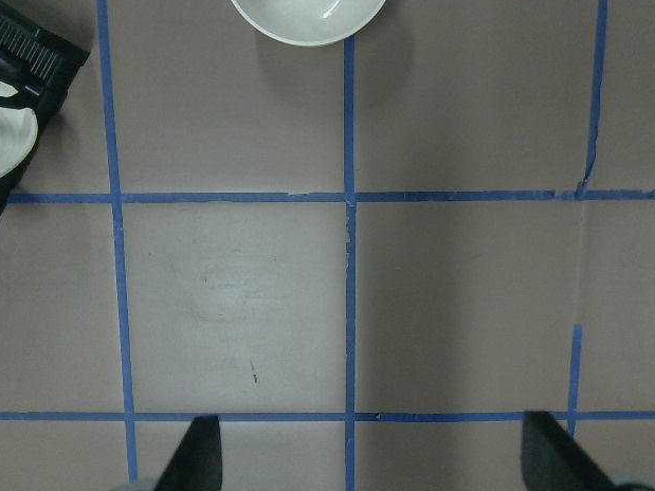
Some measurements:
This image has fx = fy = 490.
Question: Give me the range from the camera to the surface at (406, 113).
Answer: 48.8 centimetres

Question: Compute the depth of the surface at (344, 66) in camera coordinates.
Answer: 48.2 centimetres

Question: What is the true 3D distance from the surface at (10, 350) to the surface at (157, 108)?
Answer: 30.6 centimetres

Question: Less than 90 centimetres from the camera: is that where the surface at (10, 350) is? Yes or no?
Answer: Yes

